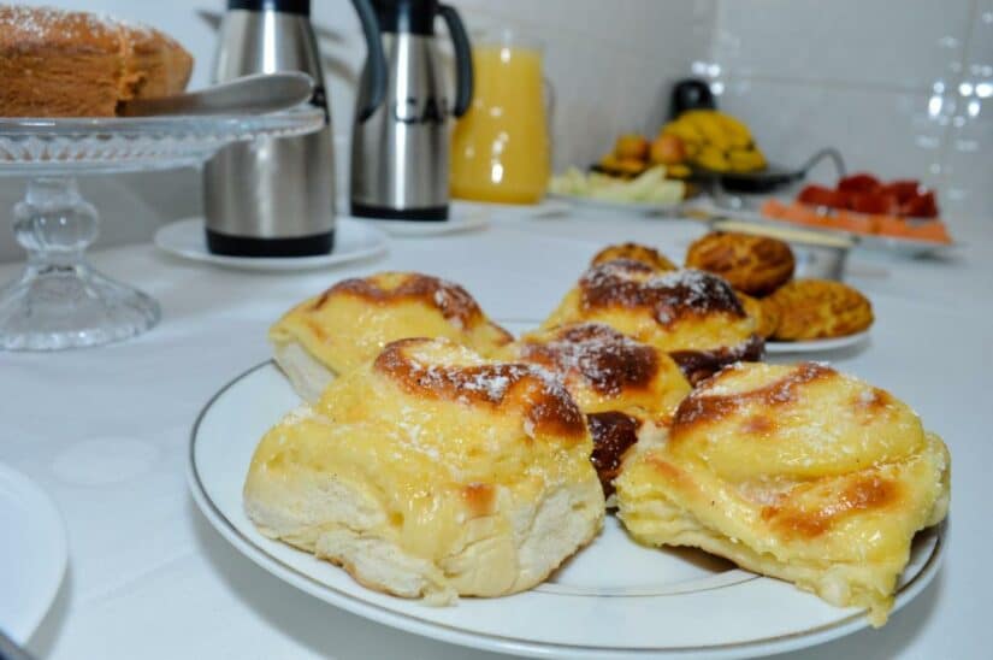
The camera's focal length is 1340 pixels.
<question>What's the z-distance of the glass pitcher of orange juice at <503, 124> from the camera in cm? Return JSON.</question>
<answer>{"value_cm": 143.0}</answer>
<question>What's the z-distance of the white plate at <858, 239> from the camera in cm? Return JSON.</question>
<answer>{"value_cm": 134.8}</answer>
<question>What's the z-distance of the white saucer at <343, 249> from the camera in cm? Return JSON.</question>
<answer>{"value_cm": 109.1}</answer>
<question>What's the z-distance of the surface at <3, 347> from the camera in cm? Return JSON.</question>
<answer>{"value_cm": 82.1}</answer>
